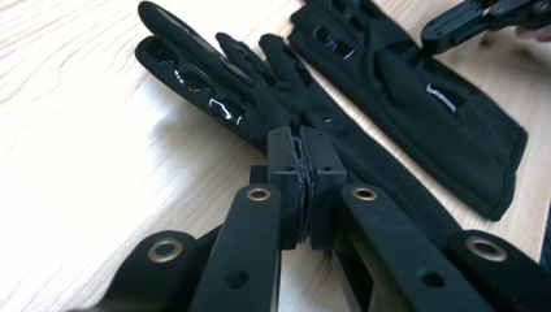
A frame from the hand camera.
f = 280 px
Between point (164, 113) and point (321, 102), the one lying at greater depth is point (321, 102).
In camera coordinates, point (429, 79) has a depth of 0.210 m.
The camera sees point (44, 261) at a depth of 0.113 m.
